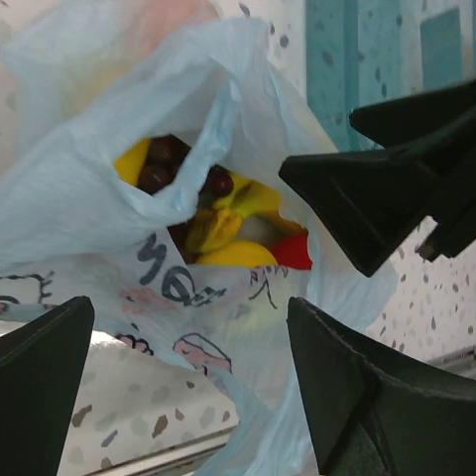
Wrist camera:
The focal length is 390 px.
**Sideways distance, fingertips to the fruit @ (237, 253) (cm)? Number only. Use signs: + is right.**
3.1

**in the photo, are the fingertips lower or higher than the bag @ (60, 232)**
lower

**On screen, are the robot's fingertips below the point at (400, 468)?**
no

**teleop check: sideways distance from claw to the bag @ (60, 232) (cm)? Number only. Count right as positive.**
-6.5

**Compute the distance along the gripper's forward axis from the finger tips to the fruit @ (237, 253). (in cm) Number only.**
11.6

